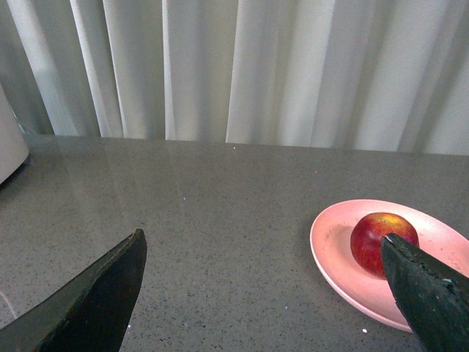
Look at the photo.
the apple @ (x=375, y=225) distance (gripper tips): 0.31 m
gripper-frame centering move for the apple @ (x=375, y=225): right by 0.17 m, down by 0.16 m
